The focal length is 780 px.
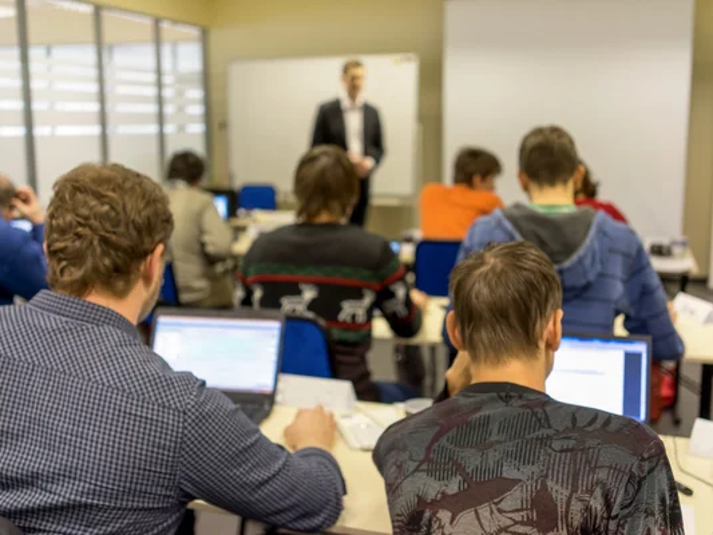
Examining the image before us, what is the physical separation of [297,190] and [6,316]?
1440 millimetres

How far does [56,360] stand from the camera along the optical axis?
1223 millimetres

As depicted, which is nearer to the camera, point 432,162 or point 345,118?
point 345,118

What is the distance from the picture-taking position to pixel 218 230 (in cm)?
434

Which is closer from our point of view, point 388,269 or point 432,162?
point 388,269

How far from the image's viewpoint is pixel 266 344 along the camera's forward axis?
2156mm

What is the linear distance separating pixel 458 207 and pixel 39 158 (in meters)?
3.35

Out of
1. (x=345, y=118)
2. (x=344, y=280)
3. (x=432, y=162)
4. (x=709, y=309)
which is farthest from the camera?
(x=432, y=162)

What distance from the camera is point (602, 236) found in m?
2.30

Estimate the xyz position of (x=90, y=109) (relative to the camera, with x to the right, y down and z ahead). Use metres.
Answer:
(-2.21, -1.32, 6.53)

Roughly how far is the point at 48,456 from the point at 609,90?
633cm

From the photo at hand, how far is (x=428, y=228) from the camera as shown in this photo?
456cm

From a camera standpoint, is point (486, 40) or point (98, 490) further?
point (486, 40)

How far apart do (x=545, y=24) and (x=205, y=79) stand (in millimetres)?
3625

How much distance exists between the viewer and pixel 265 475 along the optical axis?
1.34m

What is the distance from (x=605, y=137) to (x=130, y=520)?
625 centimetres

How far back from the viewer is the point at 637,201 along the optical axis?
673 centimetres

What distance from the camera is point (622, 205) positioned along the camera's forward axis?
6.78m

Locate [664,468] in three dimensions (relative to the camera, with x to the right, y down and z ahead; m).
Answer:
(0.44, 0.29, 1.11)

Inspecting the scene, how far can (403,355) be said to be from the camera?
3.91 meters

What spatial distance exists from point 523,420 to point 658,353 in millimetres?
1490

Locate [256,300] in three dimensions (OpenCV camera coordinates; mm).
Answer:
(-341, 112, 2671)

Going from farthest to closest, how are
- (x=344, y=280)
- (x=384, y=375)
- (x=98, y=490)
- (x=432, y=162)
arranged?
(x=432, y=162) → (x=384, y=375) → (x=344, y=280) → (x=98, y=490)
